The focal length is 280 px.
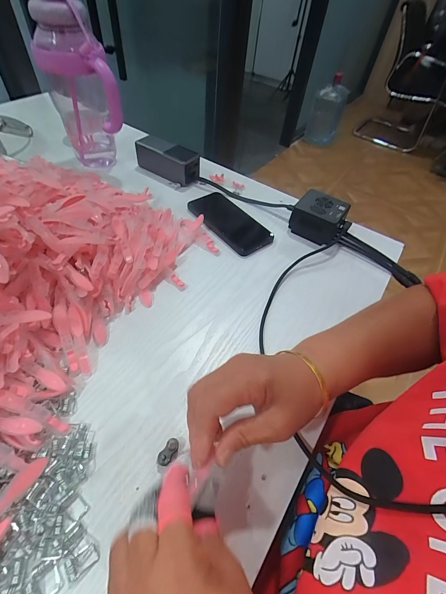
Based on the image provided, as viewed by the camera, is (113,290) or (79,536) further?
(113,290)

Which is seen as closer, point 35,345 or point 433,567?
point 433,567

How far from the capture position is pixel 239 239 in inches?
18.27

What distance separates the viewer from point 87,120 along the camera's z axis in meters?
0.56

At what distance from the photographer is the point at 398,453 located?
8.45 inches

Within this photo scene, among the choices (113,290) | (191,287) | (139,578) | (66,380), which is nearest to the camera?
(139,578)

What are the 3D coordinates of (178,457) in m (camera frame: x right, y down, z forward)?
(-0.042, 0.152, 0.269)

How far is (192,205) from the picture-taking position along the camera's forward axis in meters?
0.51

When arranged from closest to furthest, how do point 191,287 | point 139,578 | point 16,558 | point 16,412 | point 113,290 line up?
point 139,578 → point 16,558 → point 16,412 → point 113,290 → point 191,287

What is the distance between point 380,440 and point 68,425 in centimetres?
28.3

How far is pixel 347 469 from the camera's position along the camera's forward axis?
0.813 ft

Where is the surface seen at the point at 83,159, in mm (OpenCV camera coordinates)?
(-284, -279, 577)

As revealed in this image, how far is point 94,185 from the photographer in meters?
0.50

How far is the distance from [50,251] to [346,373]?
1.155 ft

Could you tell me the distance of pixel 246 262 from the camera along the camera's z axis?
44.5 cm

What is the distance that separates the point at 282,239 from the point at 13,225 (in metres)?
0.37

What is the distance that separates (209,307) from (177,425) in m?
0.15

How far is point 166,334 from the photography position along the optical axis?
0.35 metres

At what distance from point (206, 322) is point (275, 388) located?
17.4 cm

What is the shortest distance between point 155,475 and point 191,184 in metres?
0.49

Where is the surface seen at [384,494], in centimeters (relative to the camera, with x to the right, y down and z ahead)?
(11.9, 14.6, 21.0)

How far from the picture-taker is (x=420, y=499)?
190 millimetres

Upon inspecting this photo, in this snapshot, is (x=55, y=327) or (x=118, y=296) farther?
(x=118, y=296)
